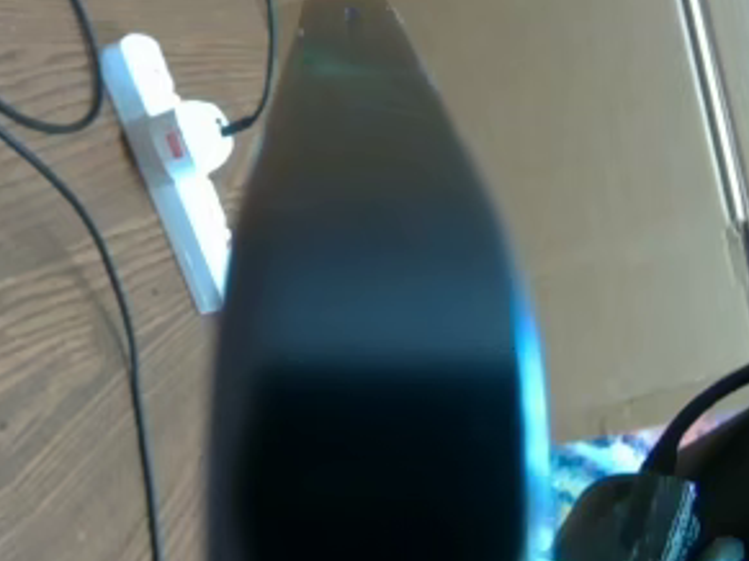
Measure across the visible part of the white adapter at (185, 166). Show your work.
Physical span: about 6.4 cm
Edges: (147, 183), (231, 148)
Apparent span = sqrt((231 - 147)^2 + (183 - 148)^2) = 91 px
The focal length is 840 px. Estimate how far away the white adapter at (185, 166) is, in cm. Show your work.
Distance = focal length * physical span / apparent span = 840 * 6.4 / 91 = 59.1 cm
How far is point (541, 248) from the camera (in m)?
0.97
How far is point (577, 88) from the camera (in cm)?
90.8
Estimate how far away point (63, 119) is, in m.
0.52
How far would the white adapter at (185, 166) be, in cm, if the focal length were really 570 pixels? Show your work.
Distance = focal length * physical span / apparent span = 570 * 6.4 / 91 = 40.1 cm
